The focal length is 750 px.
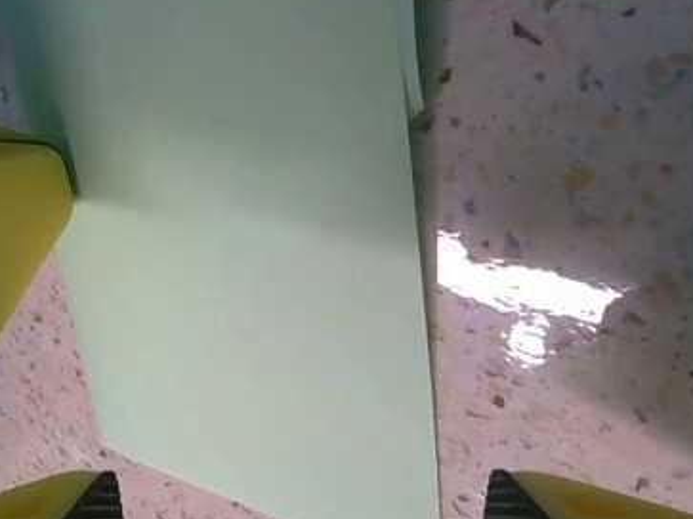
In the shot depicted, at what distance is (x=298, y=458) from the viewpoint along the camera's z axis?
0.489ft

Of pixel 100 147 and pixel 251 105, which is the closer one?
pixel 251 105

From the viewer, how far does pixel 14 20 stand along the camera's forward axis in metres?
0.148

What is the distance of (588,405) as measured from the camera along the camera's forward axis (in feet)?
0.354

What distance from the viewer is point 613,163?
0.093m

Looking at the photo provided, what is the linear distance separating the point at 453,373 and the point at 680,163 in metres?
0.048

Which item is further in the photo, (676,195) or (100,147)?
(100,147)

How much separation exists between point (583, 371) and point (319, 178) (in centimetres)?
4.8

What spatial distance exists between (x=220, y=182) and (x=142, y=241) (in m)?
0.029

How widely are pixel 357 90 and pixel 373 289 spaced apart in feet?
0.106

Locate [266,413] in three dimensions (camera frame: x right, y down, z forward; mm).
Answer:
(-16, 31, 150)

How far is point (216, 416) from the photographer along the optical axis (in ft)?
0.523

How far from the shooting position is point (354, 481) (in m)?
0.142

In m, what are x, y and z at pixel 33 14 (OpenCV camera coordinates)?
(-0.063, -0.049, 0.144)

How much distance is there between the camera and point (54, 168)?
14.0cm

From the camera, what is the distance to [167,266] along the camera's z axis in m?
0.150

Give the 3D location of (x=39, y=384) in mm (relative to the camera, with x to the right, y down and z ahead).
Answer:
(-85, 34, 201)

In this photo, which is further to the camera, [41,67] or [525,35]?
[41,67]

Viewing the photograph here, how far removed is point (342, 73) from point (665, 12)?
1.73 inches

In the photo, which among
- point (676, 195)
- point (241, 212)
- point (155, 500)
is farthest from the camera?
point (155, 500)

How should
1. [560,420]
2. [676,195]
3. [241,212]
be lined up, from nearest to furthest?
[676,195]
[560,420]
[241,212]

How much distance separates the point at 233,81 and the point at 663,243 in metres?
0.069

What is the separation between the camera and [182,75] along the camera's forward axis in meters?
0.127
